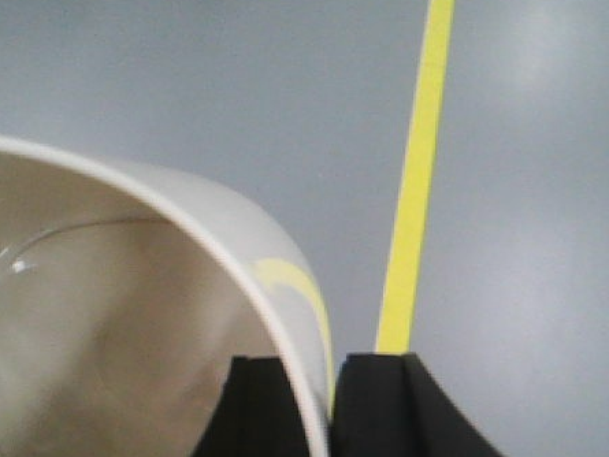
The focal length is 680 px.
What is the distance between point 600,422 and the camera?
3.580 ft

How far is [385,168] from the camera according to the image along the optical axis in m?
1.35

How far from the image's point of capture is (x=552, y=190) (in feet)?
4.39

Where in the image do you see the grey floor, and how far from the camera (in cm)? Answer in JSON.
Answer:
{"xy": [598, 119], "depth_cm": 144.3}

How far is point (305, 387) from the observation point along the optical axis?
0.331 feet

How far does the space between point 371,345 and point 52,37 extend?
1000 millimetres

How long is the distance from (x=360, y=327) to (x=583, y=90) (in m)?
0.77

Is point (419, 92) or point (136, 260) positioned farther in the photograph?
point (419, 92)

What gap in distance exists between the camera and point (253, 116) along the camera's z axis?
142.2 centimetres

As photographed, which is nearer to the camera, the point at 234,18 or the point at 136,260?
the point at 136,260

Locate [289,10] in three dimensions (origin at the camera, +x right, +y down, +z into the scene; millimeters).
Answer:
(-35, -519, 1606)

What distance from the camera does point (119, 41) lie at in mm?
1535

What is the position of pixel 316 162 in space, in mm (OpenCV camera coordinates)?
(25, -134, 1362)

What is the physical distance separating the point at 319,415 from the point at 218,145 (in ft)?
4.28

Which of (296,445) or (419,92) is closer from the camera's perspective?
(296,445)

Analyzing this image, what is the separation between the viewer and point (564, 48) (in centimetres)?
156.0

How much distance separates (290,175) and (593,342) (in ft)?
2.07

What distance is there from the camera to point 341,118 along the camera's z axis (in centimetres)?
142.5
